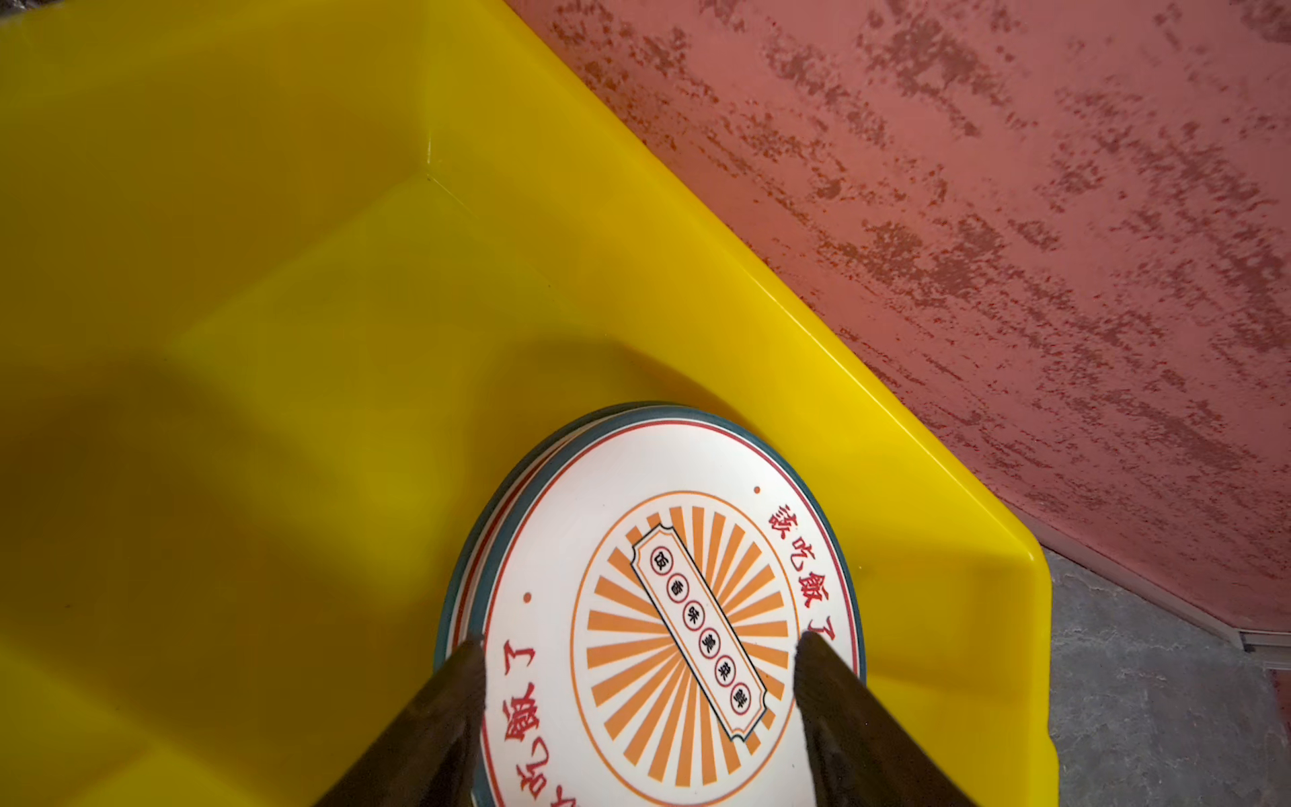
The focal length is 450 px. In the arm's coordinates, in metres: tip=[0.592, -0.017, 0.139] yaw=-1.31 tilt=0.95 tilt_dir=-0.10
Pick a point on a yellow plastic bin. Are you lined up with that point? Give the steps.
Yellow plastic bin: pixel (351, 253)
Going straight down, the gripper lands at: (537, 641)
Error right in the image ~ -0.089 m
Error up in the image ~ 0.151 m
Image right, in the arm's axes = (cos(yaw), sin(yaw)) = (cos(-1.31), sin(-1.31)) = (0.258, -0.966)
Image up, in the arm's axes = (-sin(yaw), cos(yaw)) = (0.966, 0.258)
Move = error right * image right + error up * image up = -0.089 * (0.258, -0.966) + 0.151 * (0.966, 0.258) = (0.123, 0.125) m
New position = tip + move = (0.592, -0.017) + (0.123, 0.125) = (0.715, 0.108) m
Distance to move = sqrt(0.123**2 + 0.125**2) = 0.175 m
Lined up (within 0.02 m)? 0.175 >= 0.02, so no
